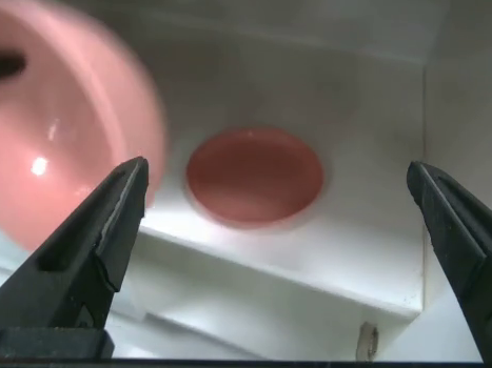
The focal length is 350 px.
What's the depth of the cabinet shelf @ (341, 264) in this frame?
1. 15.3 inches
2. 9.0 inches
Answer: 1
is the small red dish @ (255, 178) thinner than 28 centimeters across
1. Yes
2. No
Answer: 1
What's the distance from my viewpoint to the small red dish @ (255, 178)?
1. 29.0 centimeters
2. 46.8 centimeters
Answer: 2
